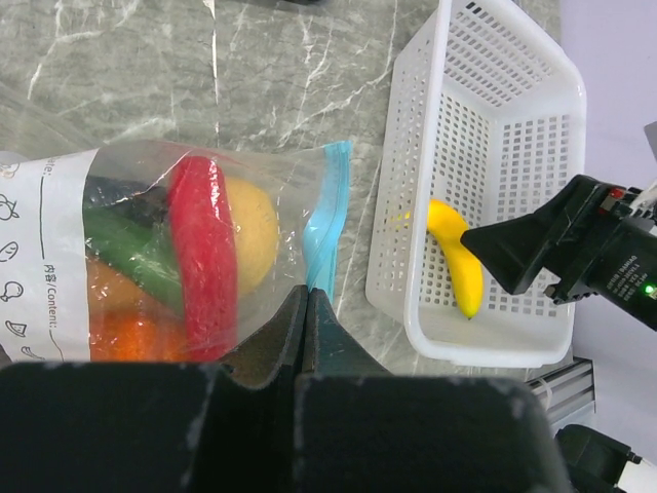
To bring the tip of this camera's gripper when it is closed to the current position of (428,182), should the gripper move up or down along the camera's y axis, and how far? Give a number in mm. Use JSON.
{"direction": "up", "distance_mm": 71}

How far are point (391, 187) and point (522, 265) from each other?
0.14 meters

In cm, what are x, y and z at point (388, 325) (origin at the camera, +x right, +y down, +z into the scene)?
(6.7, 8.2, 43.6)

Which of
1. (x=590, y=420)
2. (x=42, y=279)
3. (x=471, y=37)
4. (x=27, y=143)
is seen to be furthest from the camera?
(x=590, y=420)

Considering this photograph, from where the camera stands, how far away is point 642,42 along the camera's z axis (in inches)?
23.97

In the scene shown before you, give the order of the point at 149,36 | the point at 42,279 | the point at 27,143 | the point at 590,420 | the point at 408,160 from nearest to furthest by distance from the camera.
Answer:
the point at 42,279
the point at 27,143
the point at 149,36
the point at 408,160
the point at 590,420

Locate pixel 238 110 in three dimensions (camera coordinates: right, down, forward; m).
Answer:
(-0.076, -0.120, 0.345)

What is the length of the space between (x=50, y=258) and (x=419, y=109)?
0.30m

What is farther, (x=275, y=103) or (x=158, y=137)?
(x=275, y=103)

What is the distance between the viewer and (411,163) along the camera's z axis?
0.36m

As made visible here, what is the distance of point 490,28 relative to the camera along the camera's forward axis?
0.41 metres

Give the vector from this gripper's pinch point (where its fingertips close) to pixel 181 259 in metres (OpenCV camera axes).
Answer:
(-0.072, -0.012, 0.065)

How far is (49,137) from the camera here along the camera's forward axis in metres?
0.27

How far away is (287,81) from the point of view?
37.3cm

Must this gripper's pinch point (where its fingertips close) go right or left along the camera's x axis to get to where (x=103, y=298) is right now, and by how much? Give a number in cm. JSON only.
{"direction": "left", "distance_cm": 10.7}

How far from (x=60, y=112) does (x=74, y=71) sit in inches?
1.25

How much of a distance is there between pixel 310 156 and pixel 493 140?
0.958 feet

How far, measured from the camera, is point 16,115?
260 millimetres

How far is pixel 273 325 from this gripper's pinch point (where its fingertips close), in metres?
0.05

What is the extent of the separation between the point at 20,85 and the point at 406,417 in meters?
0.33

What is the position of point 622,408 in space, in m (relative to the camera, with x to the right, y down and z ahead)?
(0.496, 0.267, 0.666)

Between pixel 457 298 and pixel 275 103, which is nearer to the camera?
pixel 275 103

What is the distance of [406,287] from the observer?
311 millimetres

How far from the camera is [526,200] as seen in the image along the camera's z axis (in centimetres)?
50.0

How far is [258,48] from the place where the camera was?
35.6 centimetres

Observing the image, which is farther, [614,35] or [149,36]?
[614,35]

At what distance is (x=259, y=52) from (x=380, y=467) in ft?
1.26
